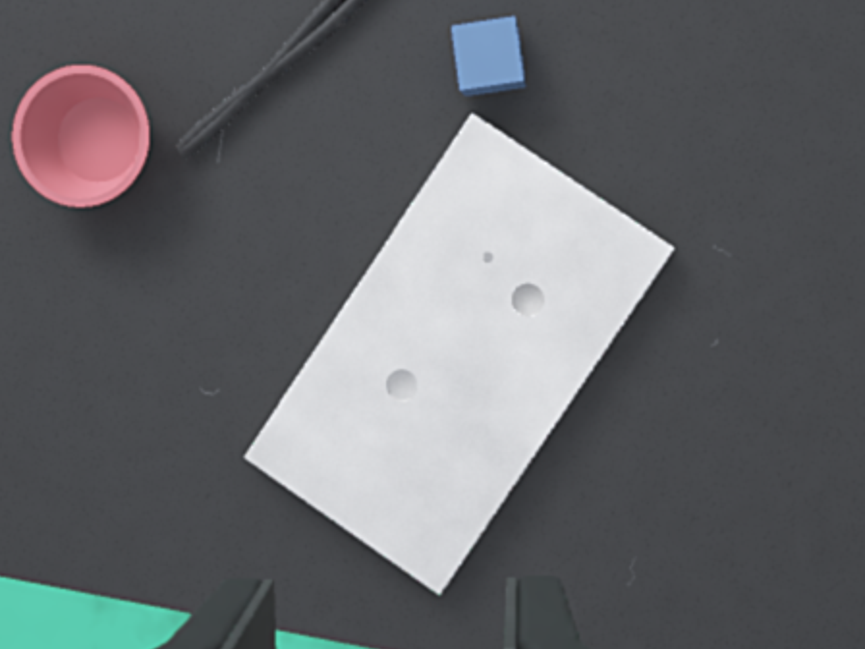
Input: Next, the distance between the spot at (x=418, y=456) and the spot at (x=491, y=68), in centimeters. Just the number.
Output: 17.5
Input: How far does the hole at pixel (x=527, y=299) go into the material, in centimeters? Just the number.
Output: 0.4
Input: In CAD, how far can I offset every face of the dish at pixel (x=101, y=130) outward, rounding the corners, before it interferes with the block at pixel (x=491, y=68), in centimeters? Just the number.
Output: 14.0
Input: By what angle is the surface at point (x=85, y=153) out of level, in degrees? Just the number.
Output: 0
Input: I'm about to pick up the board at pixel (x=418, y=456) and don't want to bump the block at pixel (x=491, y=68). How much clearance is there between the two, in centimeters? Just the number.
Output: 1.0
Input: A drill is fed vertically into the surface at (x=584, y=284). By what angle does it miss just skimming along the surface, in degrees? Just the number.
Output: 90
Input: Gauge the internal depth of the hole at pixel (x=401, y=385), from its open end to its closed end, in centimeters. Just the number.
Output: 0.4
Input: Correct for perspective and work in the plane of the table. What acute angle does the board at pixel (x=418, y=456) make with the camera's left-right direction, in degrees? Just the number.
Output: 56
